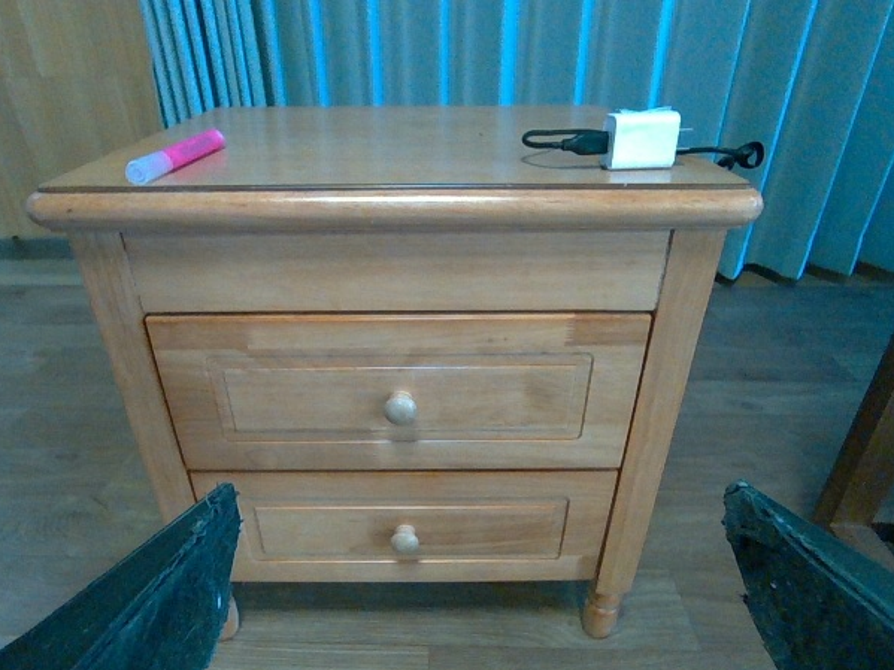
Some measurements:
**Question:** If I exchange the positions of the white charger at column 641, row 138 and the marker at column 175, row 157, which way does the marker at column 175, row 157 travel in this photo, left or right?
**Answer:** right

**Question:** Would a left-to-right scan of this photo reach the marker at column 175, row 157 before the white charger at column 641, row 138?
**Answer:** yes

